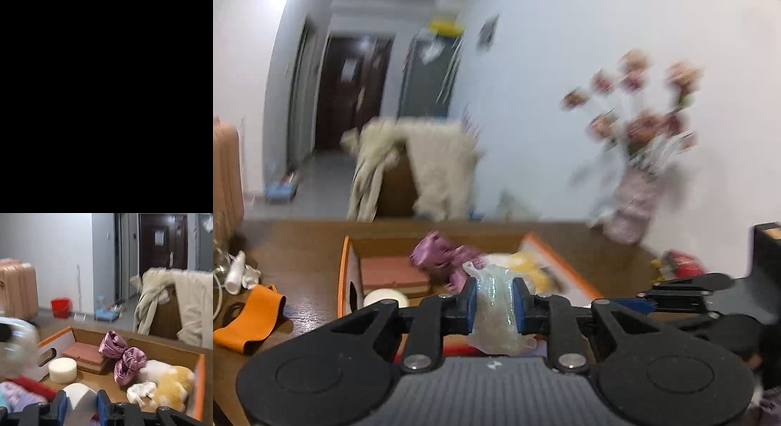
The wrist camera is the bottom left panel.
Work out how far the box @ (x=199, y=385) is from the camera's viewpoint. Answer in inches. 11 in
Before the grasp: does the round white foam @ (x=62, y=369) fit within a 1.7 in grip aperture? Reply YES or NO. NO
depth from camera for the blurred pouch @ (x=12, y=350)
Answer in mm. 173 mm
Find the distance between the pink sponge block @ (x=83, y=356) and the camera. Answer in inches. 18 in
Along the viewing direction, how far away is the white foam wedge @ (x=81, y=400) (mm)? 134 mm
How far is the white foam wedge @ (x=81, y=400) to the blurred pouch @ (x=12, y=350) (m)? 0.08 m
